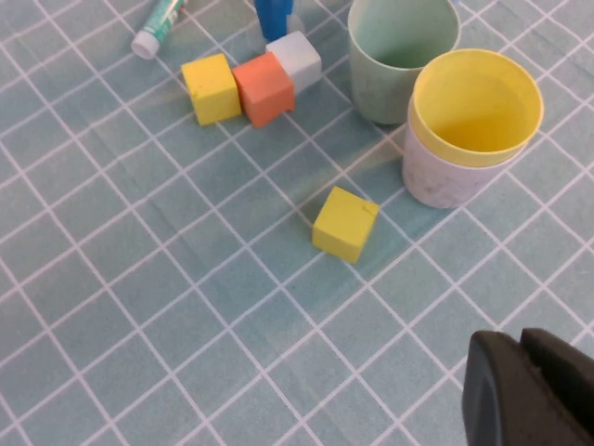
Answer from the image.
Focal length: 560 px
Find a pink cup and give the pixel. 436,181
